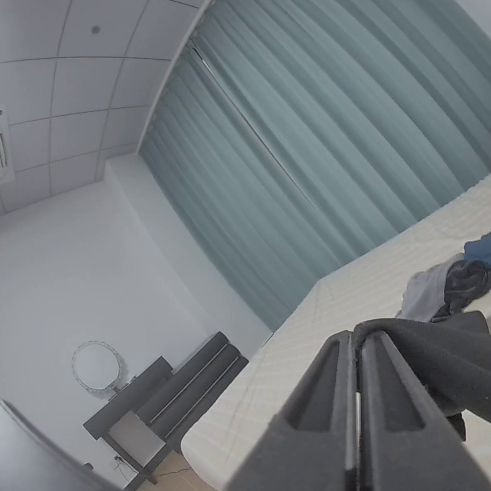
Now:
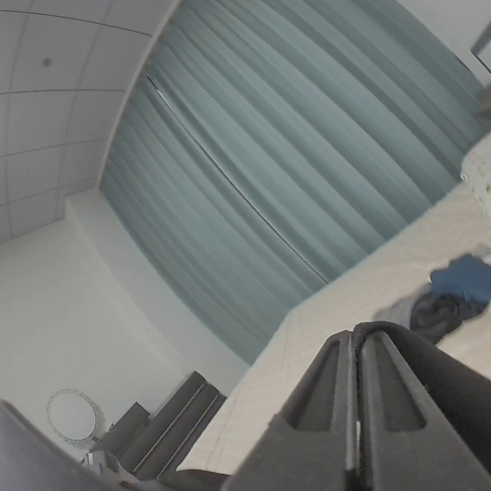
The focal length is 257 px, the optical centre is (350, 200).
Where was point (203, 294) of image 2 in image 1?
[234, 258]
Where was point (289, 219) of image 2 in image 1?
[326, 192]
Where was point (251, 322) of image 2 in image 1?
[278, 288]
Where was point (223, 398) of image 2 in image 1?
[245, 360]
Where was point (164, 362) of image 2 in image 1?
[191, 321]
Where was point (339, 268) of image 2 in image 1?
[369, 244]
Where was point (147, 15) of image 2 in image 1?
out of view
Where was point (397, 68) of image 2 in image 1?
[441, 56]
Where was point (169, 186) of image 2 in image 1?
[210, 154]
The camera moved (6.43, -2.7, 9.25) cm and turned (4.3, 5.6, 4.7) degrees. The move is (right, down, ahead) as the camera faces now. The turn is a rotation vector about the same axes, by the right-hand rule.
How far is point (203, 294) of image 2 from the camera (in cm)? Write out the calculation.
In image 1: (234, 258)
Lens distortion: too large to triangulate
Depth by eye ≈ 230.3 cm
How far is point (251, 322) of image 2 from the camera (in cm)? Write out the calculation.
In image 1: (278, 288)
Lens distortion: too large to triangulate
Depth by eye ≈ 224.3 cm
